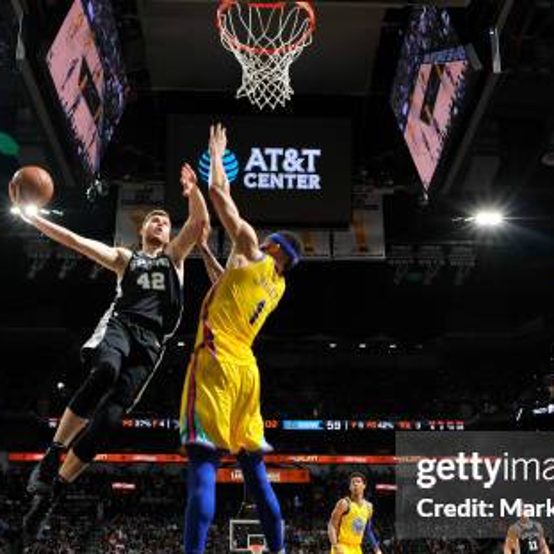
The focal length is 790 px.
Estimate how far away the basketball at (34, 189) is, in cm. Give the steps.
Opposite edges: (8, 187), (54, 187)
Actual size ≈ 30.1 cm
Apparent size = 54 − 8 = 46 px
Distance from the camera = focal length × actual size ÷ apparent size = 790 × 30.1 ÷ 46 = 516.9 cm
